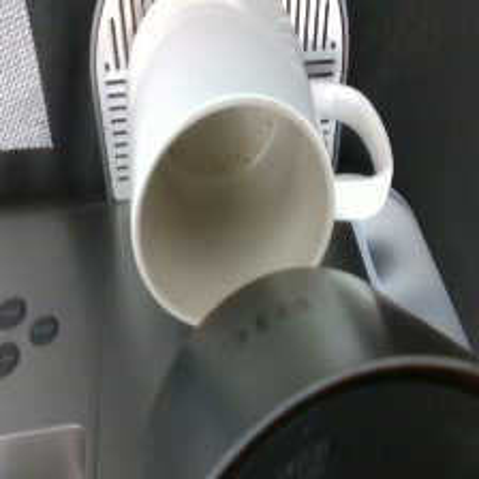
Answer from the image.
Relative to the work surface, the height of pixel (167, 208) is 6.3 cm.
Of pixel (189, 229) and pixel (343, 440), pixel (343, 440) is higher.
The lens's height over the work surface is 29.8 cm.
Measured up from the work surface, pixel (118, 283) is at 6.9 cm.
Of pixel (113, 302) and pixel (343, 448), pixel (113, 302) is lower.
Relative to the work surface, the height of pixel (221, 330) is 20.7 cm.
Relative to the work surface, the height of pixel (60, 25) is 0.0 cm.
